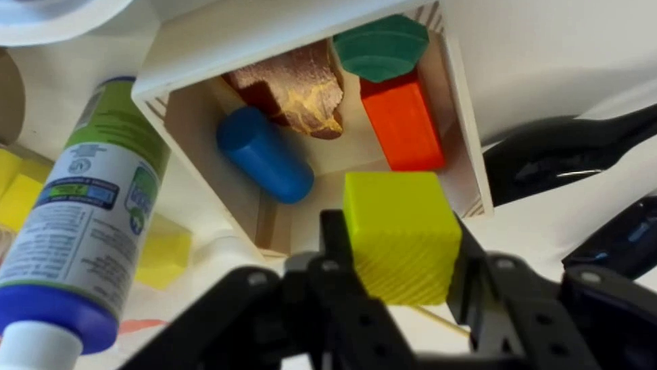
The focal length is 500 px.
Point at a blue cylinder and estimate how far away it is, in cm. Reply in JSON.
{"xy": [265, 154], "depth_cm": 24.5}
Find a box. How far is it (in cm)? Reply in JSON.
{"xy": [293, 8], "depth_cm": 18.9}
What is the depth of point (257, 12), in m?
0.200
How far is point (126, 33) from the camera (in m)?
0.243
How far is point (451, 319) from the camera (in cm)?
42.9
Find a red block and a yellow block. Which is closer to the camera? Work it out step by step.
Red block: pixel (404, 121), depth: about 23.6 cm
Yellow block: pixel (399, 224), depth: about 14.4 cm
Compare the depths: 14.4 < 23.6
Closer: yellow block
